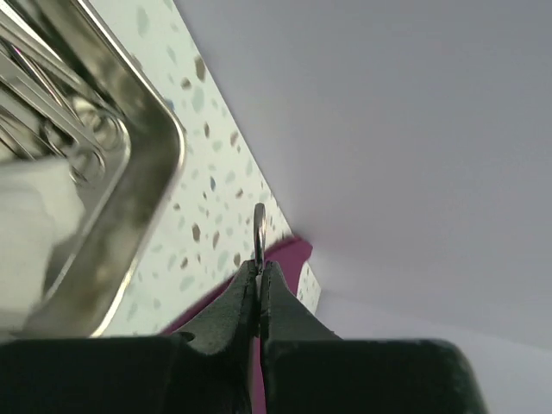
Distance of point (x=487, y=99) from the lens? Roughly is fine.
0.25 m
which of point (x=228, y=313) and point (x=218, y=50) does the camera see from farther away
point (x=218, y=50)
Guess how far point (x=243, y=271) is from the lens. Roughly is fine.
0.13 m
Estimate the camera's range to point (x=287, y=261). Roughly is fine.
0.62 m
